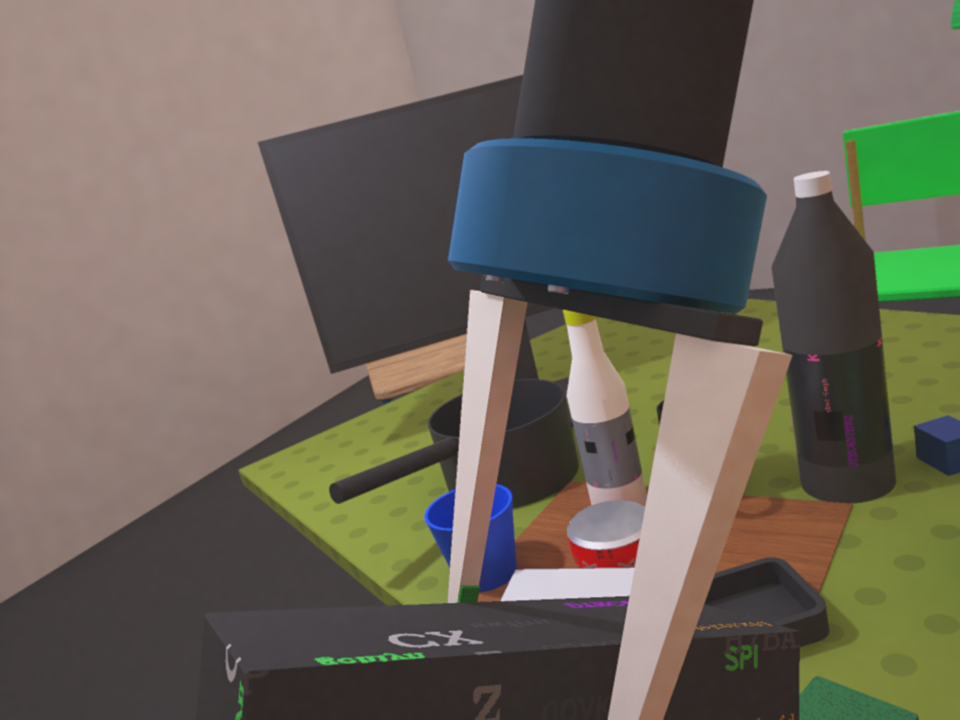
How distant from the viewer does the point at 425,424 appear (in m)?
1.256

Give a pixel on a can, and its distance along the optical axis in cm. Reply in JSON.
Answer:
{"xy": [606, 535], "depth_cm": 76.3}

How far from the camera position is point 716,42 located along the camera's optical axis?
0.187 meters

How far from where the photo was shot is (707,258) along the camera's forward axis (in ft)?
0.595

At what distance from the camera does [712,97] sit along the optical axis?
19.0 cm

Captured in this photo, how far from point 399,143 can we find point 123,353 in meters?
2.486

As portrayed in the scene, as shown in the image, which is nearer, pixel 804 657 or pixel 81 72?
pixel 804 657

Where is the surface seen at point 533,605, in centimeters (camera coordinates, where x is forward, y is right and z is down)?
(26.3, 1.7, 8.0)

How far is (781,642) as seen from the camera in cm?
24.1

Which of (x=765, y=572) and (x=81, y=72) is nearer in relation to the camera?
(x=765, y=572)

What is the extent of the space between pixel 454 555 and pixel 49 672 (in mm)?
2479

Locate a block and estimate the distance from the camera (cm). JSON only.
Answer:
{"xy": [939, 444], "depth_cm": 78.5}

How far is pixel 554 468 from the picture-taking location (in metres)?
0.935

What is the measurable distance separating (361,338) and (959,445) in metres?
0.708

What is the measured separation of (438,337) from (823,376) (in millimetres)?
532

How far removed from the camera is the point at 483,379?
0.852 ft

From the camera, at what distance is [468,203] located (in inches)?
7.78

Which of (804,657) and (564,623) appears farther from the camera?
(804,657)

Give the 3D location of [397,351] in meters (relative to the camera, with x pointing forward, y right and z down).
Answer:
(1.116, -0.113, -0.012)
